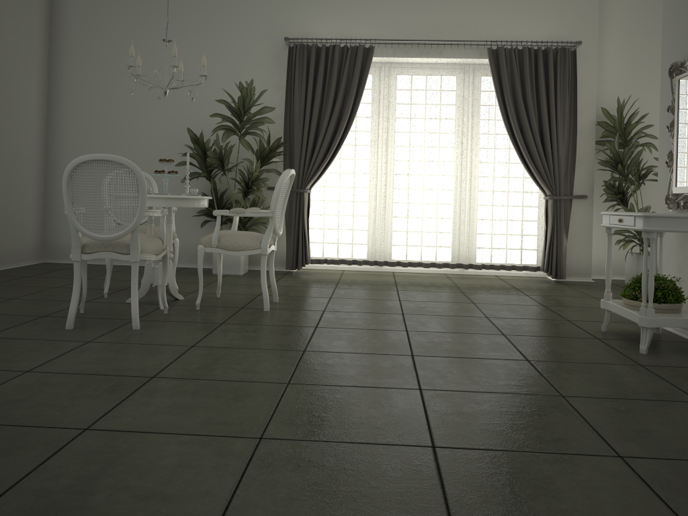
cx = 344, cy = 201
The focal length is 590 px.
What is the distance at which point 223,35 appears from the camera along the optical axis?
6955 mm

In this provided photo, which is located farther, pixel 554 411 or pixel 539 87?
pixel 539 87

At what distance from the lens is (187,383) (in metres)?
2.60

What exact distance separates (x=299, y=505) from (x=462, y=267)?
17.7 ft

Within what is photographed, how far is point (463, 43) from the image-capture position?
6.80 meters

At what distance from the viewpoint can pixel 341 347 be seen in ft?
10.9

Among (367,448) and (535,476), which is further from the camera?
(367,448)

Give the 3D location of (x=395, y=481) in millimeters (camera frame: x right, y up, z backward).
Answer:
(151, -820, -1741)

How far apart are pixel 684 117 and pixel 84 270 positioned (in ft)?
13.5

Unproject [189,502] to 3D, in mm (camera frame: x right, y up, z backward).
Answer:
(-414, -804, -1588)

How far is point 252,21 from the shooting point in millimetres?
6935

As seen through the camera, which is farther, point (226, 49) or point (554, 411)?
point (226, 49)

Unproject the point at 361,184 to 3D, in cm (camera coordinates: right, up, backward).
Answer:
(20, 20, -679)

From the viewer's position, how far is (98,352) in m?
3.08

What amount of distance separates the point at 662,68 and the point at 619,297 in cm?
223

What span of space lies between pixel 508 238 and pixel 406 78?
2.16 m

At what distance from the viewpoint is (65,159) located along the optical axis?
706cm

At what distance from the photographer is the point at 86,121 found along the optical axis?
705cm

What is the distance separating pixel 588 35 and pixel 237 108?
4.03m

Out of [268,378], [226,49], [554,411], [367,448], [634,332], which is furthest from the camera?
[226,49]

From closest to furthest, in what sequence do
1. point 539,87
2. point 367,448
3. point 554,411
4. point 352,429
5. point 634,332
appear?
1. point 367,448
2. point 352,429
3. point 554,411
4. point 634,332
5. point 539,87

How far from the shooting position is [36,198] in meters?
6.90

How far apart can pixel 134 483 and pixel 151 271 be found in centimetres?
299
